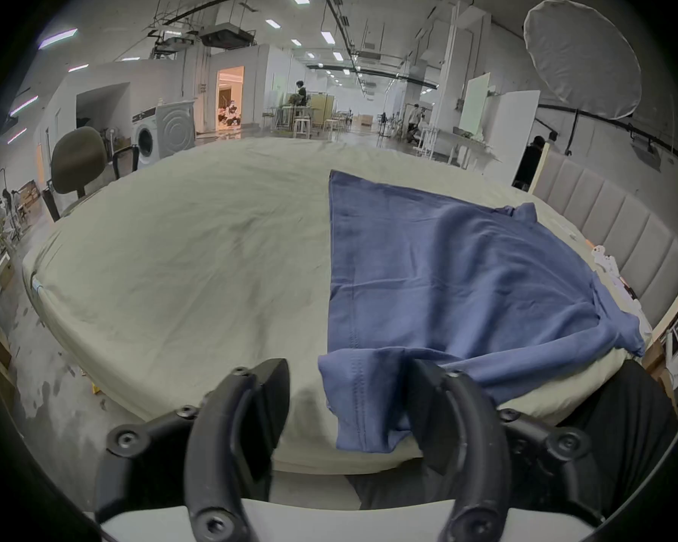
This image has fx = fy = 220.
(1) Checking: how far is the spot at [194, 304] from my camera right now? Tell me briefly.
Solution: Maybe 152 mm.
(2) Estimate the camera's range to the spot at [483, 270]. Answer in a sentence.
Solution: It's 216 mm away.
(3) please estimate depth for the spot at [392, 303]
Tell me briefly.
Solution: 171 mm.
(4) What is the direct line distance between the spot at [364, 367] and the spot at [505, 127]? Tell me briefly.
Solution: About 3925 mm.
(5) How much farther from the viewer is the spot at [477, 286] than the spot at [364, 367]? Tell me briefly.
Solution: Something like 100 mm.
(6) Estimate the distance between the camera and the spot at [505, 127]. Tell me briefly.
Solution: Close to 2125 mm.
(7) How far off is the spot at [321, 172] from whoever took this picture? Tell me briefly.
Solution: Approximately 448 mm.
